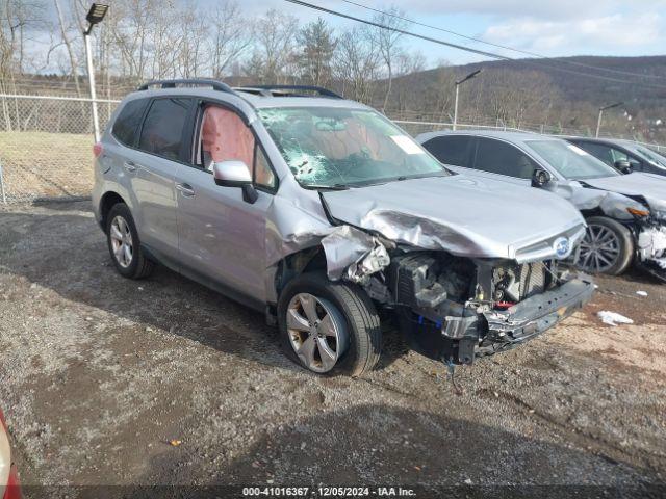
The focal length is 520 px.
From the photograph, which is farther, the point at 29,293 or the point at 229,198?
the point at 29,293

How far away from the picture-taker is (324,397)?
133 inches

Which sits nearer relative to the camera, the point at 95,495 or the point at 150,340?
the point at 95,495

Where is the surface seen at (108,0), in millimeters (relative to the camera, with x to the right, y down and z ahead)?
(-11862, -13184, 27656)

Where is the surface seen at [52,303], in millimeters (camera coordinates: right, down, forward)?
(-2644, 505, 4930)

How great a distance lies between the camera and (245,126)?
13.0 feet

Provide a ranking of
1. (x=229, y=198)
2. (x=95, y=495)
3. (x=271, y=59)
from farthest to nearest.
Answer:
(x=271, y=59)
(x=229, y=198)
(x=95, y=495)

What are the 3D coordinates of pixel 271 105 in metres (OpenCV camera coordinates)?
(-0.48, -1.12, 4.05)

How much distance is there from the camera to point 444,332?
2.94 m

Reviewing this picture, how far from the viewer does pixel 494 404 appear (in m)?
3.35

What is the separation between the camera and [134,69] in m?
30.3

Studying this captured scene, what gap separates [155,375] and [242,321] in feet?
3.43

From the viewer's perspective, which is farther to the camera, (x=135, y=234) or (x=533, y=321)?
(x=135, y=234)

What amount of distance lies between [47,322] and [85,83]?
3263 centimetres

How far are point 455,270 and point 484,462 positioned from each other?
1.08m

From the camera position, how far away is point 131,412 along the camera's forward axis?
127 inches

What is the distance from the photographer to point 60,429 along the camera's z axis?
3033 mm

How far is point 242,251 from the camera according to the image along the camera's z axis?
385cm

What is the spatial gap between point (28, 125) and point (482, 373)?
18.0 m

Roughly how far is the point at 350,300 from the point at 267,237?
0.77 m

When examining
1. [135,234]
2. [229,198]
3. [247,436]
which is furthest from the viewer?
[135,234]

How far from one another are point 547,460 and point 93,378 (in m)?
2.92

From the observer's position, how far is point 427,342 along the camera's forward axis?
125 inches
